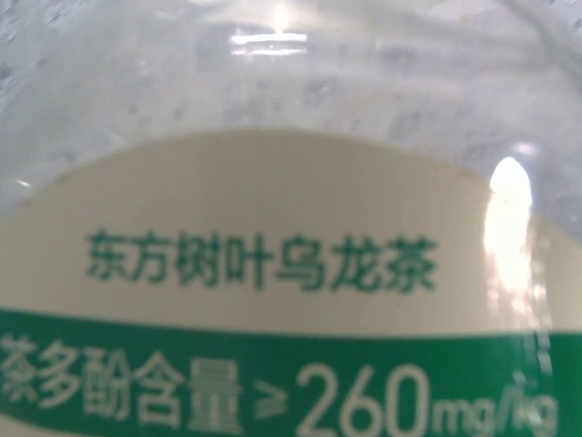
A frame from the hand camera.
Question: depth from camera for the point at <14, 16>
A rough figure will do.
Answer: About 36 cm

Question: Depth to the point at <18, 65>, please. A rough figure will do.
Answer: About 38 cm

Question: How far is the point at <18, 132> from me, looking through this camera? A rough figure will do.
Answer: About 39 cm

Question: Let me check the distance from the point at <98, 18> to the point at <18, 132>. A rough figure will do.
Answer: About 12 cm

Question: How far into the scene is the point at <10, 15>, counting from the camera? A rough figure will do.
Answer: About 36 cm

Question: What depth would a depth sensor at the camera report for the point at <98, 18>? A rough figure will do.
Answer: About 37 cm

